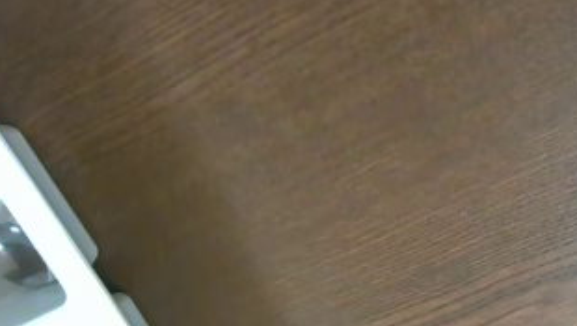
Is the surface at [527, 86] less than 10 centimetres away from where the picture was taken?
nope
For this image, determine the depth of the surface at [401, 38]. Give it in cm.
28.3 centimetres
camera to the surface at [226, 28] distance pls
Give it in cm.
30.9 centimetres
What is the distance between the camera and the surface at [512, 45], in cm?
26.8 centimetres
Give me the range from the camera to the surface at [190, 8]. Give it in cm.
31.2 centimetres
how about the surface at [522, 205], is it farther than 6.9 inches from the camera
yep
